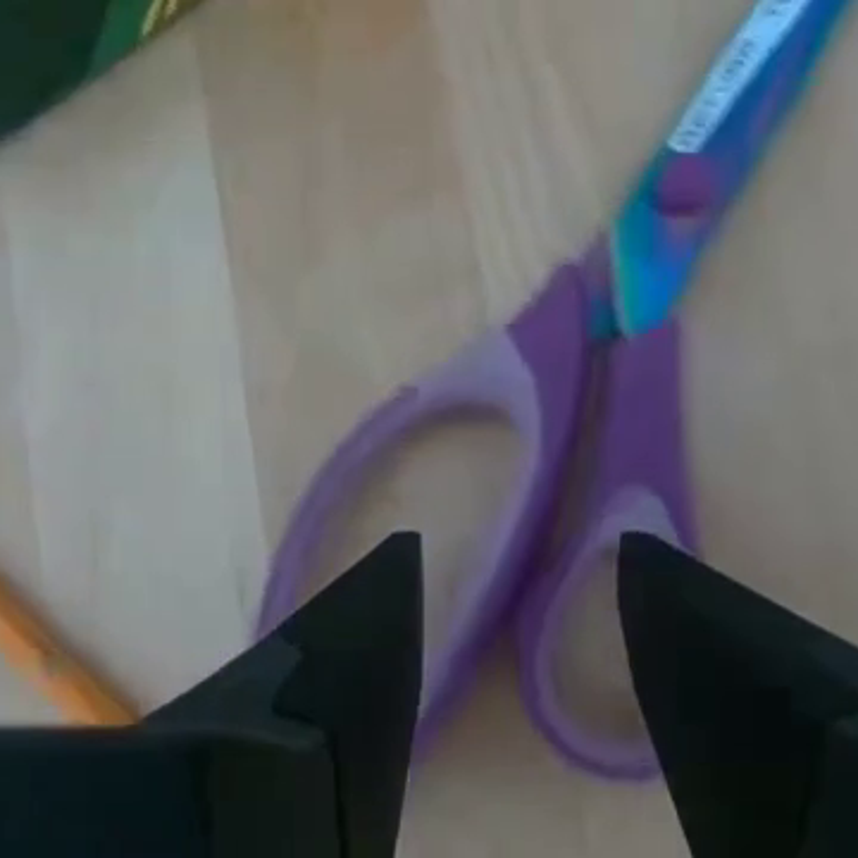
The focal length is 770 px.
Question: What's the depth of the purple-handled scissors at (573, 377) in this frame in inches? Roughly is fine.
Answer: roughly 5 inches

Question: which way in the cam pic up or down so the jaws face the purple-handled scissors at (573, 377)
Answer: up

